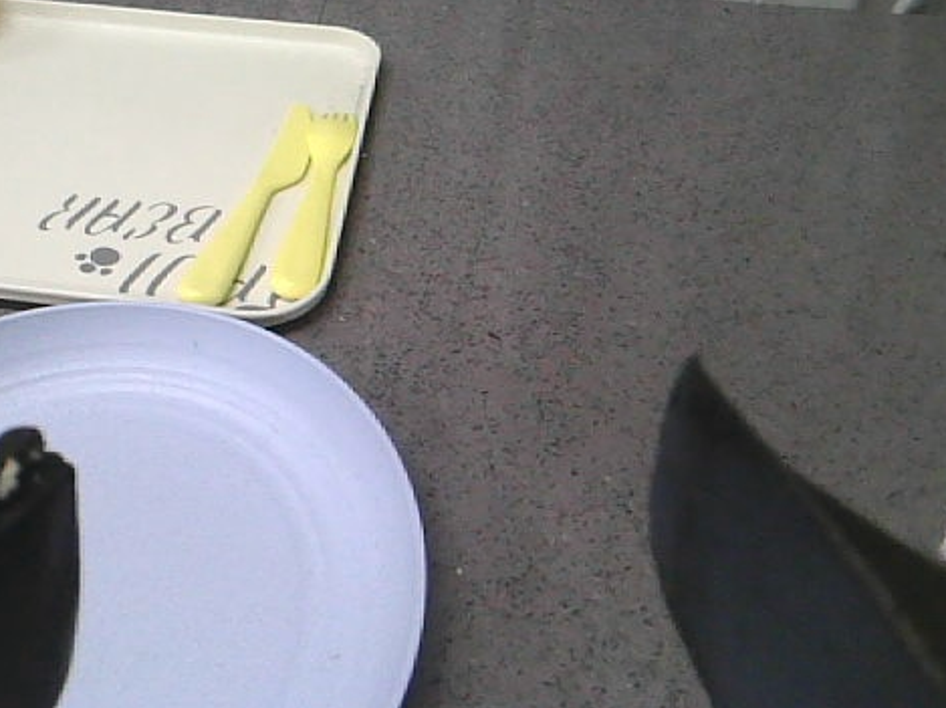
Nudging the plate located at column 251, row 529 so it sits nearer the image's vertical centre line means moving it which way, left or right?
right
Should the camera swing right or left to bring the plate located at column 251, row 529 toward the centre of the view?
left
